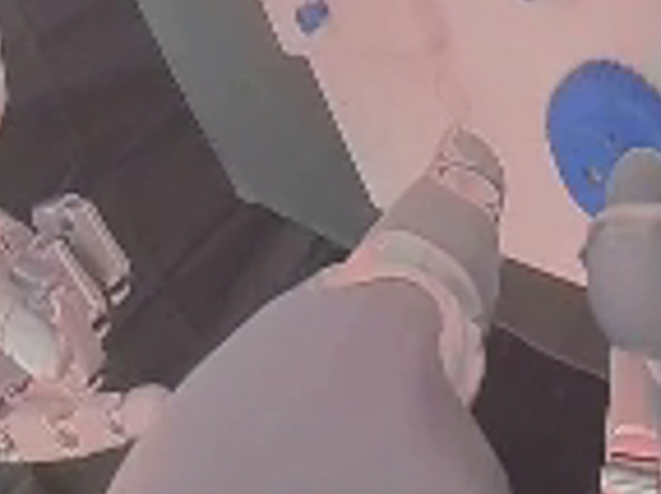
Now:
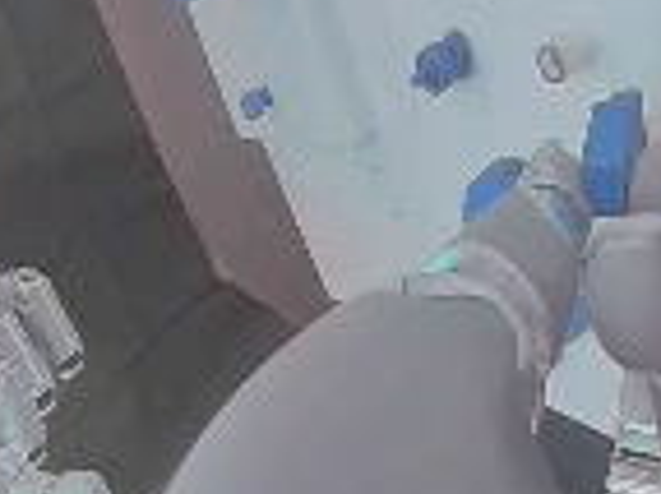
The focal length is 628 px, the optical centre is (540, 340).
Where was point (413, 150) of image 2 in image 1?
[491, 55]
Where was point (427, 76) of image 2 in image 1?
out of view
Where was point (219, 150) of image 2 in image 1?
[256, 68]
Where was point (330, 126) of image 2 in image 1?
[399, 36]
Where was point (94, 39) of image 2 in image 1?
out of view
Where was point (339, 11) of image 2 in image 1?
out of view
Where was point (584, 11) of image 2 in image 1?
out of view
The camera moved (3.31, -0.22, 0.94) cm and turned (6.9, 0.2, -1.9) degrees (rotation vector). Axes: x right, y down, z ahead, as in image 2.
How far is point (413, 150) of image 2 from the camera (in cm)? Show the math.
Same point in image 1: (491, 55)
Lens distortion: too large to triangulate
Estimated depth ≈ 25.2 cm
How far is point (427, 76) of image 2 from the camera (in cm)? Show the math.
Same point in image 1: out of view, so can't triangulate
Estimated depth ≈ 19.2 cm
